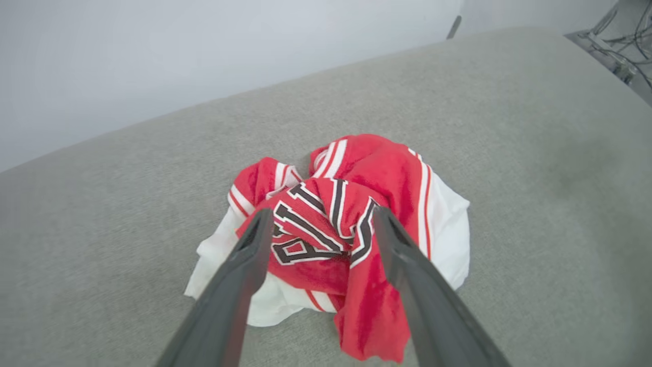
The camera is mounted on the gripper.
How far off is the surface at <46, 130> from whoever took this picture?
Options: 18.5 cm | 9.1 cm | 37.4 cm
37.4 cm
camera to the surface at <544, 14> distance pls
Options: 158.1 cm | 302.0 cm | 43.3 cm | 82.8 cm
82.8 cm
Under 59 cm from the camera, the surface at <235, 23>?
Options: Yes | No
Yes
